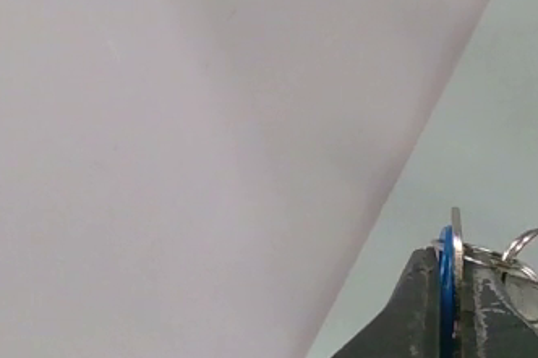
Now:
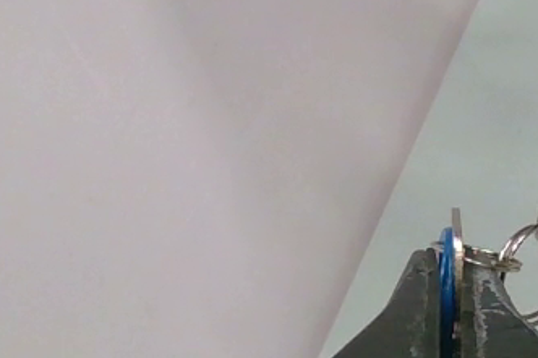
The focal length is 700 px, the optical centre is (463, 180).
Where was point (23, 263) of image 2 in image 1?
[24, 243]
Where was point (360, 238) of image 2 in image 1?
[364, 229]
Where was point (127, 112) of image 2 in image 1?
[135, 93]
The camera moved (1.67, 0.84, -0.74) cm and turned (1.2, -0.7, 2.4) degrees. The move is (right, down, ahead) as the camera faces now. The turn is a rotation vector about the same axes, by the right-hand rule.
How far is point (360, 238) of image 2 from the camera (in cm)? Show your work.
In image 1: (364, 229)
Lens distortion: small
Without the rotation = (364, 229) rotated by (-1.2, 0.7, -2.4) degrees = (375, 248)
Shift in x = 375 - 360 = 15 px
Pixels from centre = 375 - 463 = -88 px
Depth = (focal length * move right - pixels from centre * move ahead) / shift = (700 * 1.67 - (-88) * (-0.74)) / 15 = (1169 - 65.12) / 15 = 1103.88 / 15 = 73.6 cm
